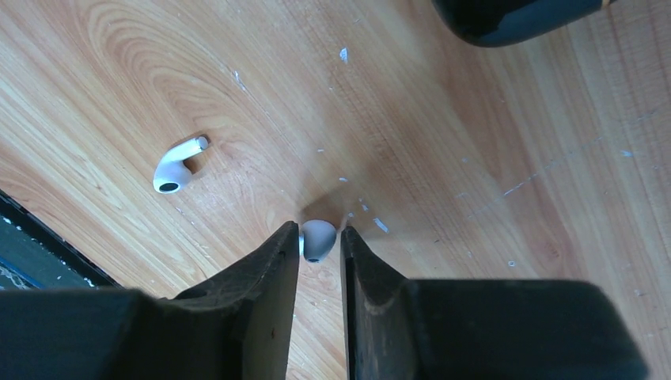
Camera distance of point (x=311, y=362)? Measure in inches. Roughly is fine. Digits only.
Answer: 9
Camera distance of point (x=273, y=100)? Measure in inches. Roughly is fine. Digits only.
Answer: 5
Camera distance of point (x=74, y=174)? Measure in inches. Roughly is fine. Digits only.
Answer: 7
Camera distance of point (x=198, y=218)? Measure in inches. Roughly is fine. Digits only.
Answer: 7
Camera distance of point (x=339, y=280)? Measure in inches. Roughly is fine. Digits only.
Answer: 7
